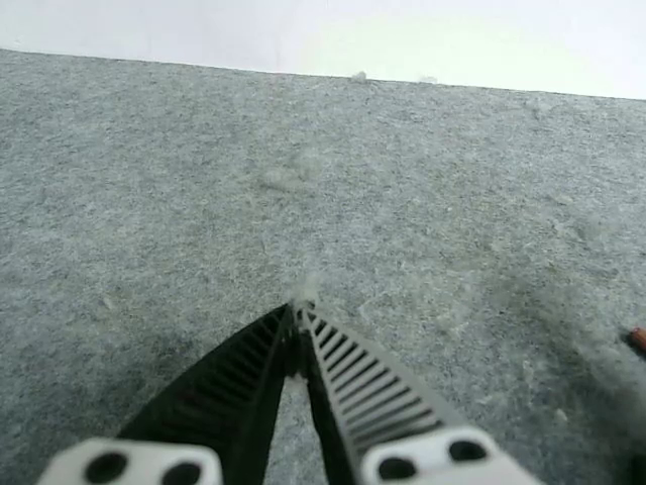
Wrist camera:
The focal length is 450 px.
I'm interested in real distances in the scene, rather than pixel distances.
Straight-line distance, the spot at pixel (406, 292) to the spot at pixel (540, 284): 7.6 cm.
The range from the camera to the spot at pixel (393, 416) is 8.7 cm.
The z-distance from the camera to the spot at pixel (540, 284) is 25.6 cm.
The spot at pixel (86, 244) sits 27.8 cm from the camera.
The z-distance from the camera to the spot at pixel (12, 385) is 21.3 cm.
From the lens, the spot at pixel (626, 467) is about 18.7 cm away.
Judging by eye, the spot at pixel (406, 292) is 25.1 cm from the camera.
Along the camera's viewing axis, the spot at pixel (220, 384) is 9.7 cm out.
